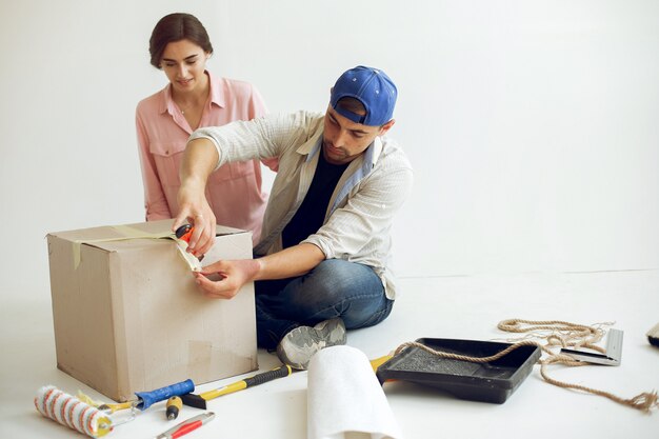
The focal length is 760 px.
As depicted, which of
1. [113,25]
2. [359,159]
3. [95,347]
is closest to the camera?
[95,347]

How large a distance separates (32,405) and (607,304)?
6.25 ft

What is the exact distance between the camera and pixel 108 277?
170cm

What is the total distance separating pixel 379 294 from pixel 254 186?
0.62m

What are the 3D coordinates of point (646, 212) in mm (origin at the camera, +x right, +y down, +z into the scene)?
(1371, -32, 3275)

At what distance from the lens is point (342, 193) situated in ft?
7.06

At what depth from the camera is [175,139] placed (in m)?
2.51

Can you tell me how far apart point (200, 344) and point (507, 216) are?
1809 millimetres

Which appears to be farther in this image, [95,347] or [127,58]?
[127,58]

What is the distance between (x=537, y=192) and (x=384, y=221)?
1345 millimetres

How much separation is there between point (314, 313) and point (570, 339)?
0.76 meters

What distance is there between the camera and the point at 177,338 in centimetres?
183

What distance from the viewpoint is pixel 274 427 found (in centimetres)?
166

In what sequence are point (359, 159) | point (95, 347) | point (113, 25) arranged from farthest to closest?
point (113, 25)
point (359, 159)
point (95, 347)

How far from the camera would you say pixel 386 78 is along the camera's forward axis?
83.4 inches

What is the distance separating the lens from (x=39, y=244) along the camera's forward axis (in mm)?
3107

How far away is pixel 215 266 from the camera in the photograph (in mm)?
1830

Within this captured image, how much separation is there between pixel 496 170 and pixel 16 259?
6.64 ft

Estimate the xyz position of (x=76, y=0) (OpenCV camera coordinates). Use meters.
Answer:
(-0.98, -0.85, 2.93)

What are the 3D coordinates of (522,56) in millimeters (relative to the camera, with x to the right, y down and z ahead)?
(806, -681, 3166)

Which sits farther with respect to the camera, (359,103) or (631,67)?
(631,67)

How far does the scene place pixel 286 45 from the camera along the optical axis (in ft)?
9.98

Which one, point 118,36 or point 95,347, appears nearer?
point 95,347
